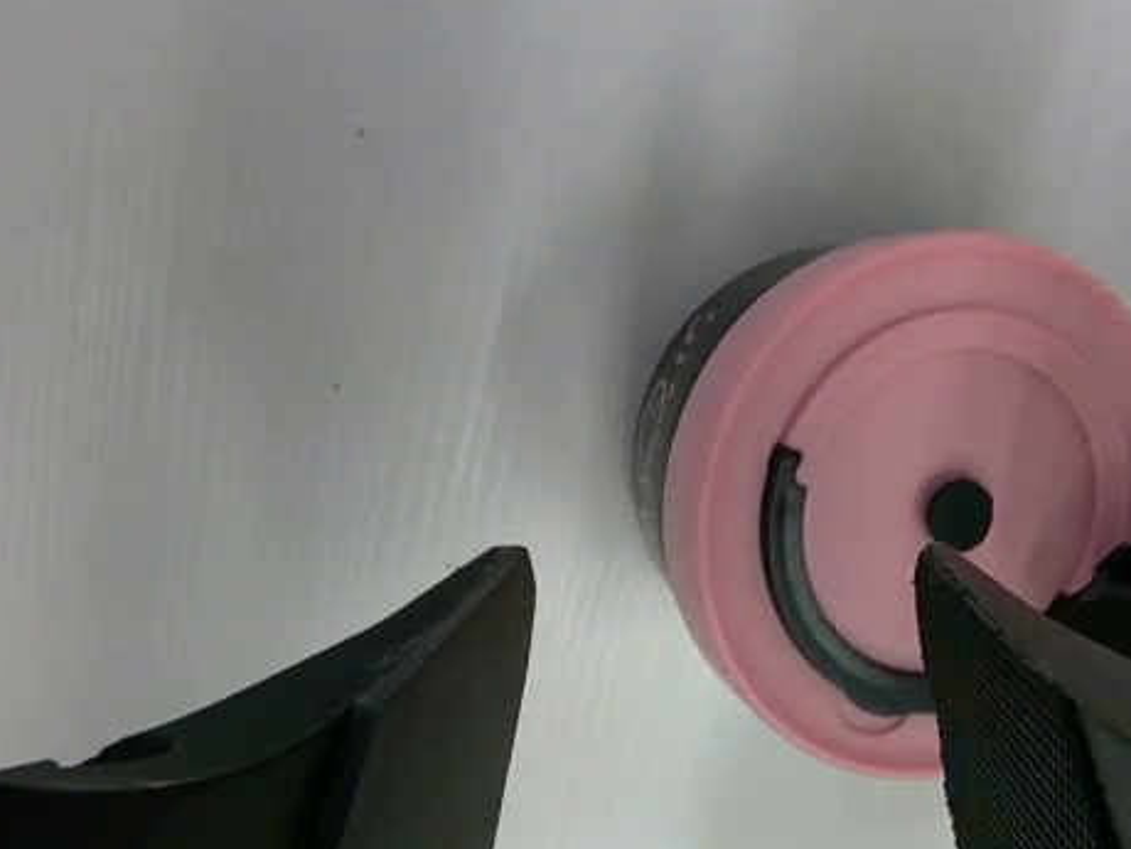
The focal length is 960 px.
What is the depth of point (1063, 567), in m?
0.22
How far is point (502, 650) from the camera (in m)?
0.13
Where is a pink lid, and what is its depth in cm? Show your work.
Pixel: (952, 367)
Edges: (717, 667), (1101, 283)
Size in the image = √((1101 - 717)² + (667 - 283)²) = 543 px
True size ≈ 11.8 cm
Depth = focal length × true size / size in the image = 960 × 11.8 / 543 = 20.9 cm
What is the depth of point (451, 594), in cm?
12.2
